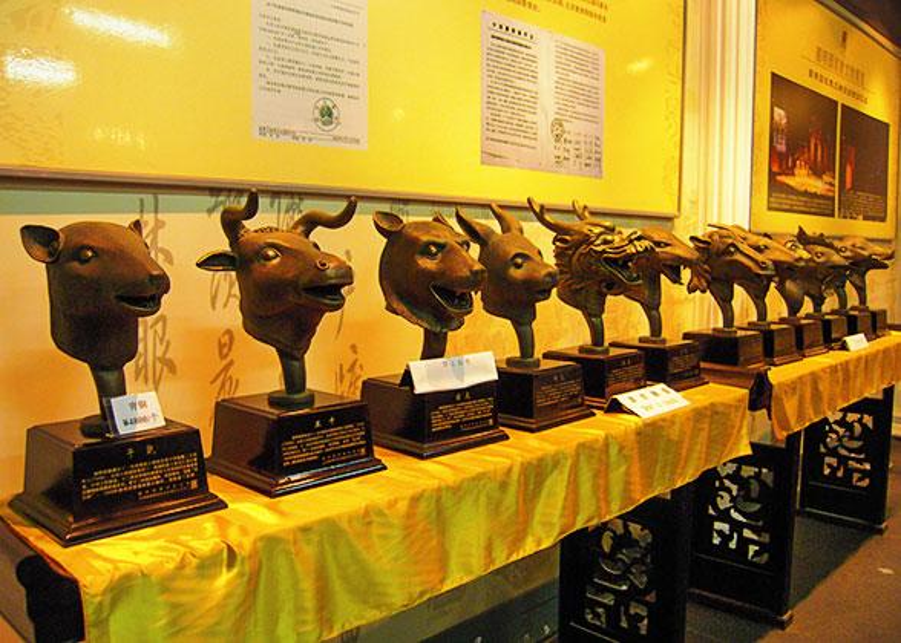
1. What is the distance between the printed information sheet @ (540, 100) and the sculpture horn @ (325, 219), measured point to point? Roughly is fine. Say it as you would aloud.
Ninety-seven centimetres
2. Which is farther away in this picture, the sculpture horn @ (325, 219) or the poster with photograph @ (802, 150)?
The poster with photograph
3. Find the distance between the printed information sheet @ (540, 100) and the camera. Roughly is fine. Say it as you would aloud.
Two hundred thirty-two centimetres
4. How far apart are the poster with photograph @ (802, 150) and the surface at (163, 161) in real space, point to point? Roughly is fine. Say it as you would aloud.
Two hundred sixty-seven centimetres
